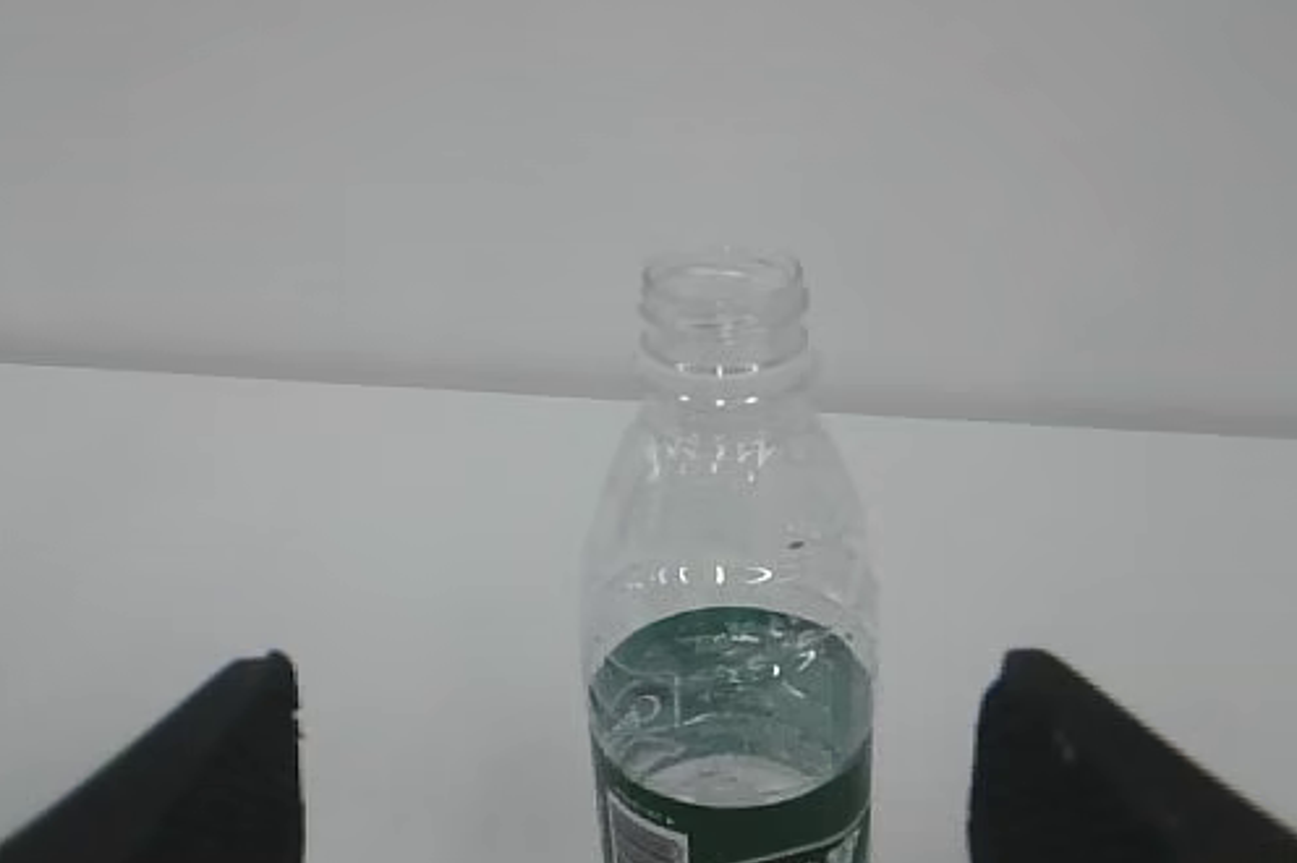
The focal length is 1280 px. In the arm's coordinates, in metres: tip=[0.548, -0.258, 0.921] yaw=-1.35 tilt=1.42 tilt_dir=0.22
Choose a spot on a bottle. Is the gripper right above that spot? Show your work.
Bottle: at (728, 605)
Where the gripper would land: below the image
Gap right in the image ≈ 0.021 m
Gap up in the image ≈ 0.094 m
Image right, in the arm's axes = (cos(yaw), sin(yaw)) = (cos(-1.35), sin(-1.35)) = (0.219, -0.976)
Image up, in the arm's axes = (-sin(yaw), cos(yaw)) = (0.976, 0.219)
Move = gap right × image right + gap up × image up = 0.021 × (0.219, -0.976) + 0.094 × (0.976, 0.219) = (0.096, 0.000) m
New position = tip + move = (0.548, -0.258) + (0.096, 0.000) = (0.644, -0.258) m
Distance to move = √(0.096² + 0.000²) = 0.096 m
Lined up (within 0.02 m)? 0.096 ≥ 0.02, so no
